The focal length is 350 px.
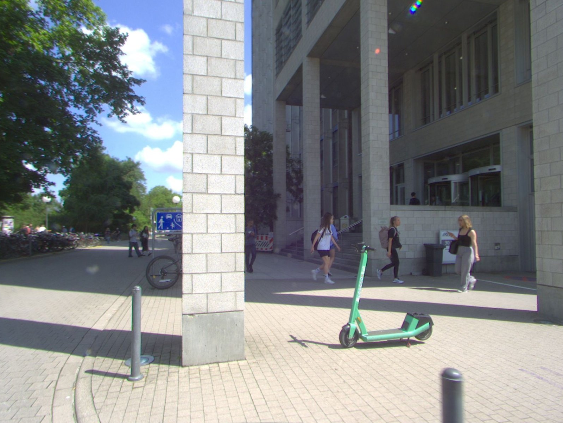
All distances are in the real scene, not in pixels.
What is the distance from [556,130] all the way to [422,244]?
580 cm

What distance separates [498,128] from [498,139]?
0.84 meters

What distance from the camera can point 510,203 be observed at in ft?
39.8

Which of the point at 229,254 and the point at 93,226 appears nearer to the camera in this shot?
the point at 229,254

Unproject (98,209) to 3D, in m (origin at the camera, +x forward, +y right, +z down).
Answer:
(42.87, -23.29, -0.27)

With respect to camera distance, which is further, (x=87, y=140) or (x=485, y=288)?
(x=87, y=140)

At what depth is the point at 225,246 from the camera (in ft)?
11.8

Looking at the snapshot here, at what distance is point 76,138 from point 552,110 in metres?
18.3

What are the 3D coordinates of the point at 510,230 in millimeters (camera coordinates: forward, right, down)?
(11709, 7507, 595)

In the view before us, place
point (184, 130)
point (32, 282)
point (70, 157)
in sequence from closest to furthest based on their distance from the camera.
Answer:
point (184, 130), point (32, 282), point (70, 157)

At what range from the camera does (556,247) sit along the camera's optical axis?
17.5ft

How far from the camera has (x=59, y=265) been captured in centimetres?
1214

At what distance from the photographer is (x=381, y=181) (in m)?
10.5

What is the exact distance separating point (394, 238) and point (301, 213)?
2657 centimetres

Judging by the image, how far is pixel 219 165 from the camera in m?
3.63

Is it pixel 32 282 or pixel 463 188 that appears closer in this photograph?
pixel 32 282

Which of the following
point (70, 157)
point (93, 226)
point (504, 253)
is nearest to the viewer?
point (504, 253)

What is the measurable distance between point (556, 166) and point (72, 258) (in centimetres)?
1766

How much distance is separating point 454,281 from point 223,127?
8.43 metres

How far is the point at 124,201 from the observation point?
55.9 m

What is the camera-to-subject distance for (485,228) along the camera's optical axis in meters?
11.4

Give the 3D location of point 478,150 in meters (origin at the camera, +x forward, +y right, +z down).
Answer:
(15.03, 8.28, -2.47)

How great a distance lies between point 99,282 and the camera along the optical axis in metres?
8.69
